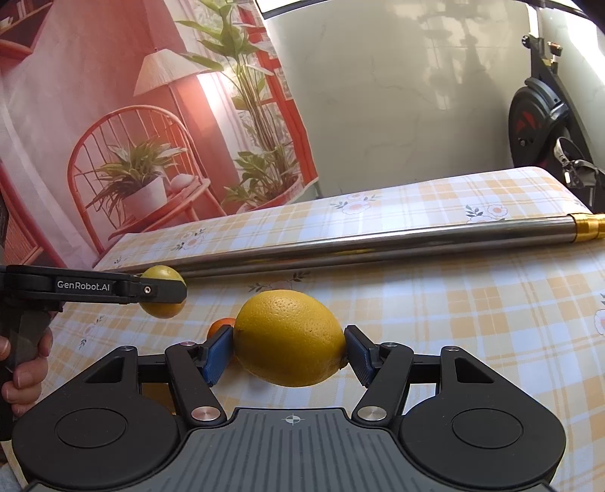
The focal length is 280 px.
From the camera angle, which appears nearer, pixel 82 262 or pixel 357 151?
pixel 82 262

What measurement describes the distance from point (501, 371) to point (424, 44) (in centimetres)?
127.9

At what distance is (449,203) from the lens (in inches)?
11.98

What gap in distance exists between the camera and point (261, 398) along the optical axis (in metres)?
0.198

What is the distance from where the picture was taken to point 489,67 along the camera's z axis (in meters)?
0.775

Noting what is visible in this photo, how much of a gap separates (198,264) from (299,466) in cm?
31.7

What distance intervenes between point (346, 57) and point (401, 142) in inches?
18.17

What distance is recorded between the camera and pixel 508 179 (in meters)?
0.302

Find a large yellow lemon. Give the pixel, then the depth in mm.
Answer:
(289, 337), 118 mm

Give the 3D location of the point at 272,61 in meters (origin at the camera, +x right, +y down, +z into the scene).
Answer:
(-0.072, -0.787, 0.887)

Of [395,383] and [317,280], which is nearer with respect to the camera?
[395,383]

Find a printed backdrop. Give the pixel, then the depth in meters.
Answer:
(132, 114), 0.625 meters

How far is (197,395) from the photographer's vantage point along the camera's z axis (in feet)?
0.206

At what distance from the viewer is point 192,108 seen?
2.445 ft

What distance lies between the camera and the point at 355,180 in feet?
4.319

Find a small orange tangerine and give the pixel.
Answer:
(220,324)

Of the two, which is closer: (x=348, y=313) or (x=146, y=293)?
(x=146, y=293)

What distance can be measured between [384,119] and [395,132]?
0.257ft

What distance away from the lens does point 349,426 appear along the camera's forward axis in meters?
0.051

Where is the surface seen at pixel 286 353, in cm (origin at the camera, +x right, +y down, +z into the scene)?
(-0.2, 3.8, 11.7)
